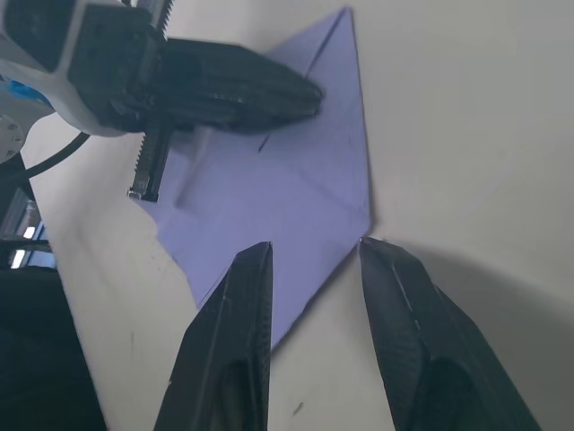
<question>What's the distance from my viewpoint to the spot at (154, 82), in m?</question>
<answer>0.146 metres</answer>
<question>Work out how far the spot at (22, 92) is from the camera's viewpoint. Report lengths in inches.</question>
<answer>6.2 inches</answer>
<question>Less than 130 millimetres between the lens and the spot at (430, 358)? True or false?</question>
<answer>true</answer>
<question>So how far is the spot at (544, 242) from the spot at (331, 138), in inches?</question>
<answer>3.1 inches</answer>
